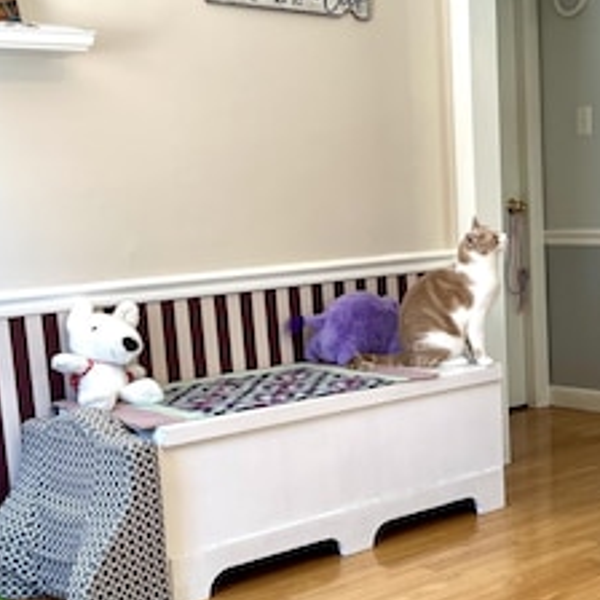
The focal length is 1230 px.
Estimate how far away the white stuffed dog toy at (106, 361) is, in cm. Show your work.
Endpoints: (75, 304), (161, 401)
Physical size ≈ 33.5 cm
Size in the image = √((161 − 75)² + (401 − 304)²) = 130 px
Depth = focal length × physical size / size in the image = 1230 × 33.5 / 130 = 317.0 cm
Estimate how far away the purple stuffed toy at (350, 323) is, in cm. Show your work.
Endpoints: (291, 328), (398, 304)
Physical size ≈ 33.6 cm
Size in the image = √((398 − 291)² + (328 − 304)²) = 110 px
Depth = focal length × physical size / size in the image = 1230 × 33.6 / 110 = 375.7 cm
